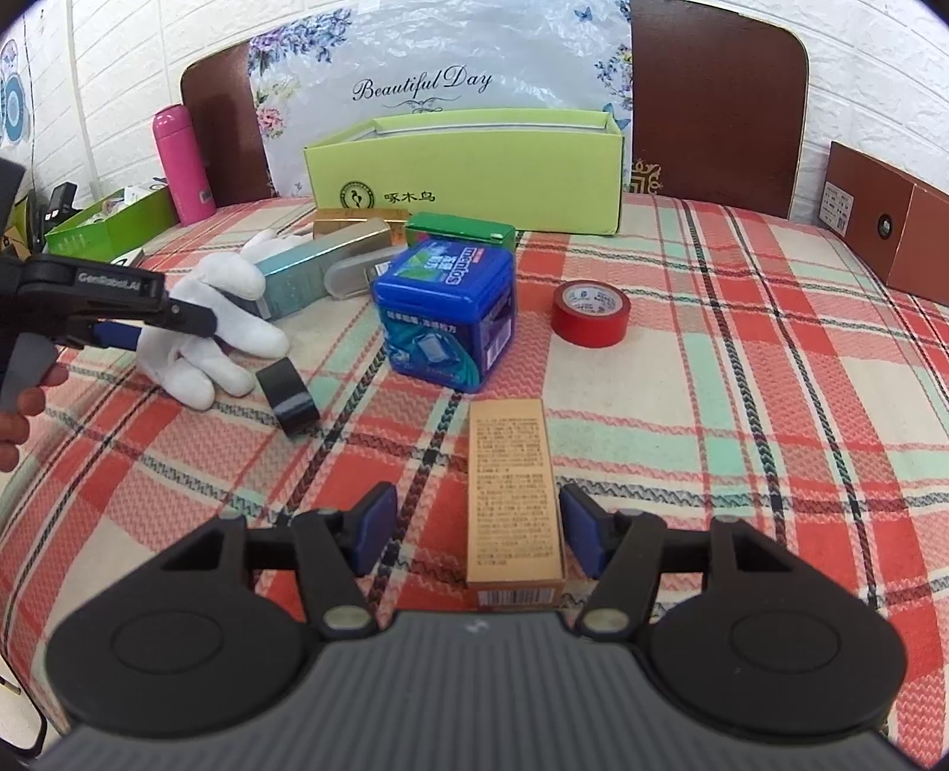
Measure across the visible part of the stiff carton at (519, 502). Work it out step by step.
Real size ≈ 2.7 cm
Opposite edges: (467, 502), (559, 502)
Apparent size = 559 − 467 = 92 px
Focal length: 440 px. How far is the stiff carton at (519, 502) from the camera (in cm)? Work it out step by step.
Distance from the camera = focal length × real size / apparent size = 440 × 2.7 / 92 = 12.9 cm
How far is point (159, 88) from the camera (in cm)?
47.1
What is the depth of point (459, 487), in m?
0.179
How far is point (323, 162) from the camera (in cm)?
34.5
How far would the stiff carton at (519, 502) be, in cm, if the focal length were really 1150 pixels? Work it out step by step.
Distance from the camera = focal length × real size / apparent size = 1150 × 2.7 / 92 = 33.8 cm
